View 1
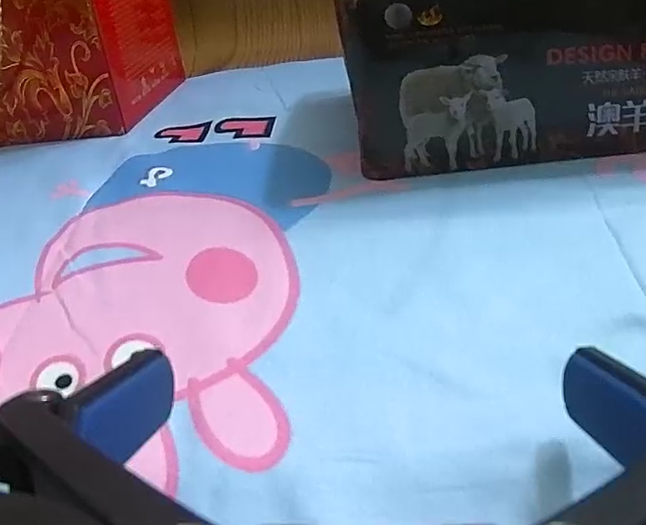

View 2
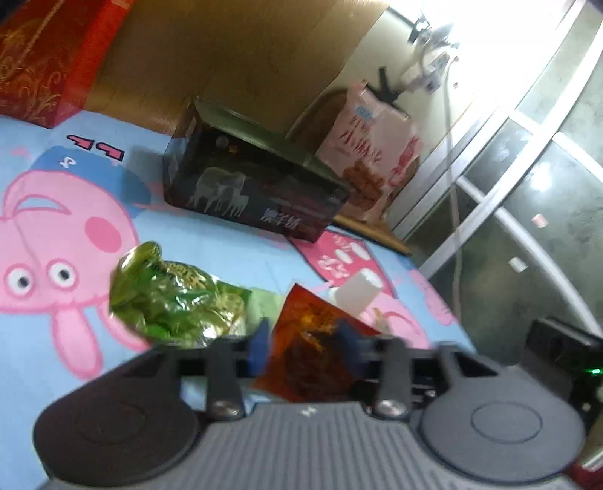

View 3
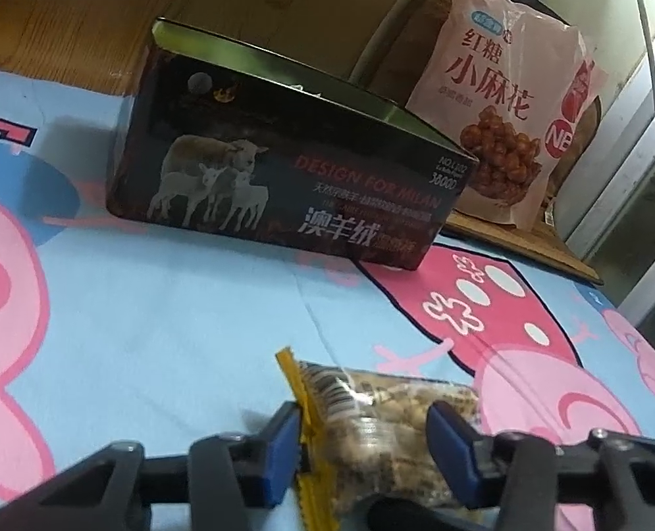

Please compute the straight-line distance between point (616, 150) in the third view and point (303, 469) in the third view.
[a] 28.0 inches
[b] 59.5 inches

[a] 28.0 inches

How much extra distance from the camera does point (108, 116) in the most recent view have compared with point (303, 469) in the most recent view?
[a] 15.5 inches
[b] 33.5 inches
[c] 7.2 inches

[c] 7.2 inches

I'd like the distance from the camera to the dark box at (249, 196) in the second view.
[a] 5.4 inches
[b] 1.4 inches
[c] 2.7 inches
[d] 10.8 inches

[d] 10.8 inches

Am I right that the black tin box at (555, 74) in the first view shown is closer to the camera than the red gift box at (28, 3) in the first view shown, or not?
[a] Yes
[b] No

[a] Yes

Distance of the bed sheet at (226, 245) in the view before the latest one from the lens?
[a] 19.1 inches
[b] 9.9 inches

[b] 9.9 inches

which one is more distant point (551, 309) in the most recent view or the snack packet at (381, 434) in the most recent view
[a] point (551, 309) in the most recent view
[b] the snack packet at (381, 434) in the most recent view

[a] point (551, 309) in the most recent view

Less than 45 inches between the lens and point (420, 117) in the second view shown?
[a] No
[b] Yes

[b] Yes

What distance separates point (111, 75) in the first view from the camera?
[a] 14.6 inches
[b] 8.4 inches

[a] 14.6 inches

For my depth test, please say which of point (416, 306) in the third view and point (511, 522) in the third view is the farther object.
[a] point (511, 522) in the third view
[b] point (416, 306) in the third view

[b] point (416, 306) in the third view

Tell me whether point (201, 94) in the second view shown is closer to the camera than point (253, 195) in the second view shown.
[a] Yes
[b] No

[b] No

